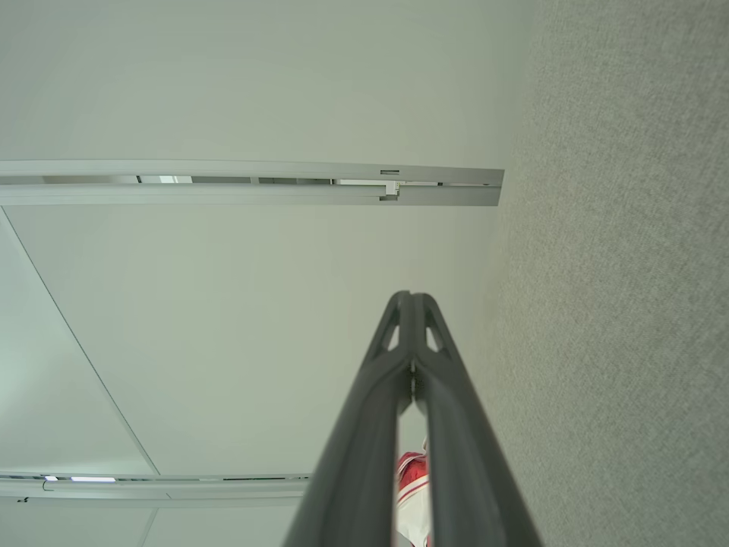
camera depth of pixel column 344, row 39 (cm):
58.4
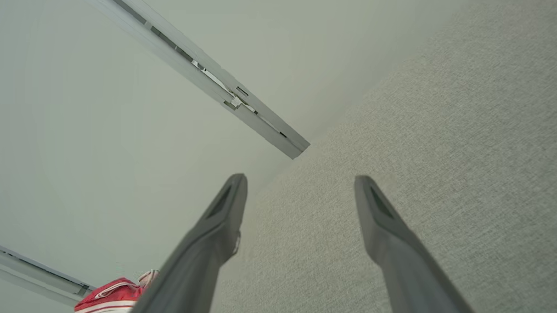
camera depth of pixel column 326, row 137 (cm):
44.1
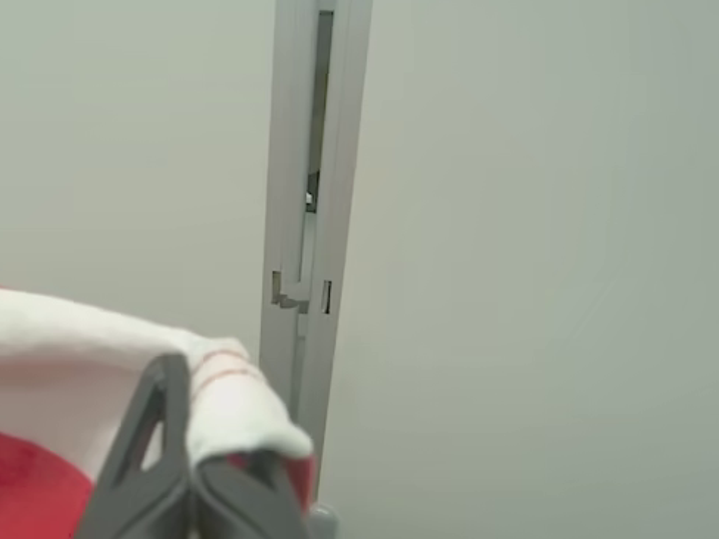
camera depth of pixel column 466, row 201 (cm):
68.4
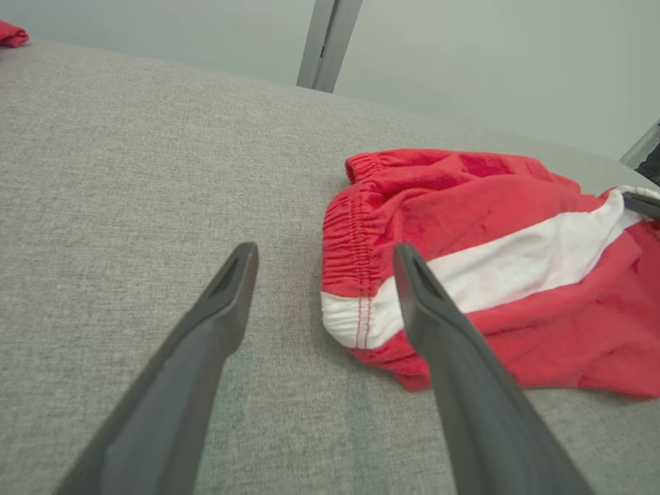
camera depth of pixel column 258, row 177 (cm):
20.5
